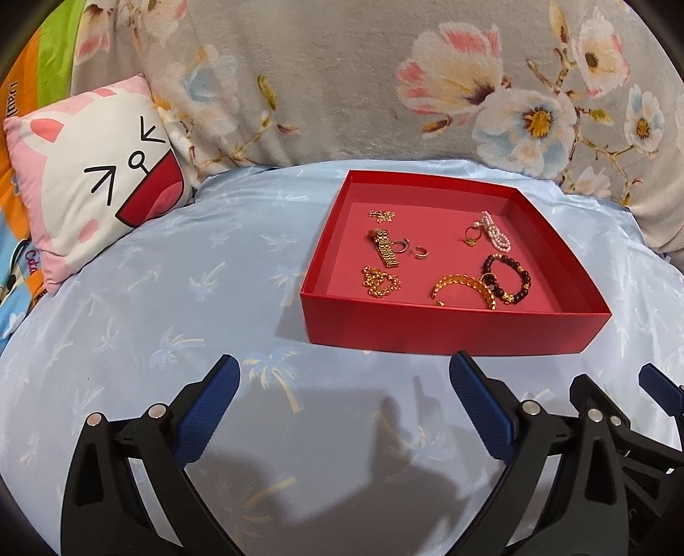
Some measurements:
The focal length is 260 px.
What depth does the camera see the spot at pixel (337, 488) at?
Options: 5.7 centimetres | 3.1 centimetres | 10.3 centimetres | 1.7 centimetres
10.3 centimetres
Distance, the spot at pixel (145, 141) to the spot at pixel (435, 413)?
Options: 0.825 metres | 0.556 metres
0.556 metres
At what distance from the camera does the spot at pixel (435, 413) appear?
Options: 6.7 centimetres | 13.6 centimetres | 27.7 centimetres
13.6 centimetres
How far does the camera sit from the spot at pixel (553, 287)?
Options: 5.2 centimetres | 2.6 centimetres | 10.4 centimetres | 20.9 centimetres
20.9 centimetres
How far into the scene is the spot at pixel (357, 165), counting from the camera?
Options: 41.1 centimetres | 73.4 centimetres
41.1 centimetres
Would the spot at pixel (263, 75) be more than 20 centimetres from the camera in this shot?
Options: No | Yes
Yes
